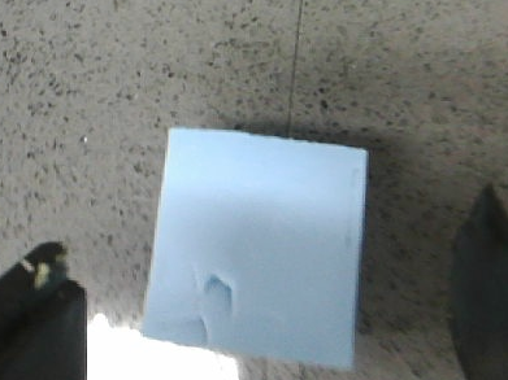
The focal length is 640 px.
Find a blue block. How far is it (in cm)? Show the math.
Pixel: (255, 273)
Opposite edges: (246, 353), (276, 137)
Apparent span = sqrt((276 - 246)**2 + (353 - 137)**2) = 218 px
Actual span ~ 6.1 cm
Distance from the camera = focal length * actual span / apparent span = 640 * 6.1 / 218 = 17.9 cm
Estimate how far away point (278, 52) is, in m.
0.257
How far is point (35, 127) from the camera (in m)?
0.251
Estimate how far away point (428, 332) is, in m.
0.235
